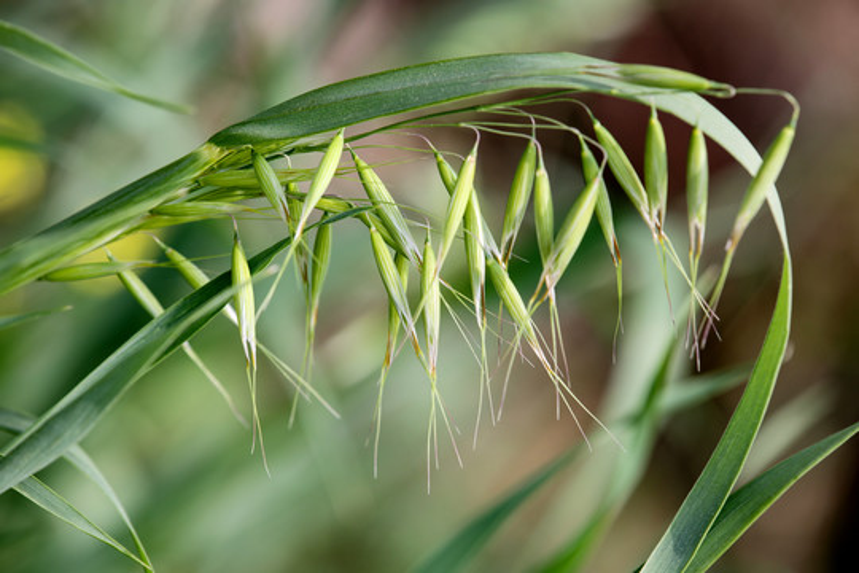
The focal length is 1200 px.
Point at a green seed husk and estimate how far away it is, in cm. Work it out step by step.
Location: (751, 209)
Edges: (702, 346), (794, 115)
Apparent size = sqrt((794 - 702)^2 + (346 - 115)^2) = 249 px
Actual size ≈ 4.6 cm
Depth = focal length * actual size / apparent size = 1200 * 4.6 / 249 = 22.2 cm
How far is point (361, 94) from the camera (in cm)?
21.9
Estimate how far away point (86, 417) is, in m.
0.22
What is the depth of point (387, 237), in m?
0.25
